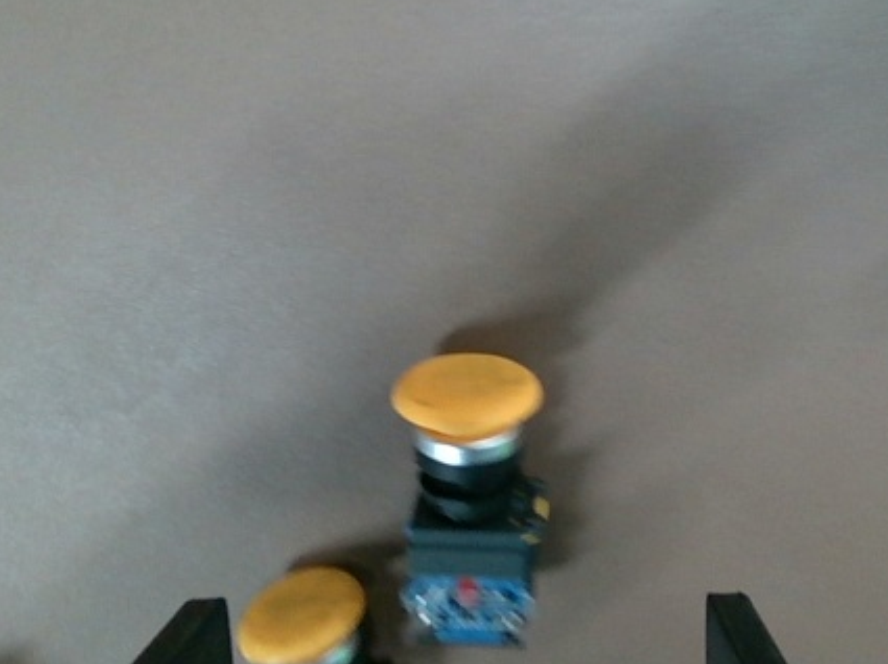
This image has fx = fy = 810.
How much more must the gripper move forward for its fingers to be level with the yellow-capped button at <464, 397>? ~0.052 m
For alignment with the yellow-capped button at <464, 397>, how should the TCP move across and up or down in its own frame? left 0.004 m; up 0.033 m
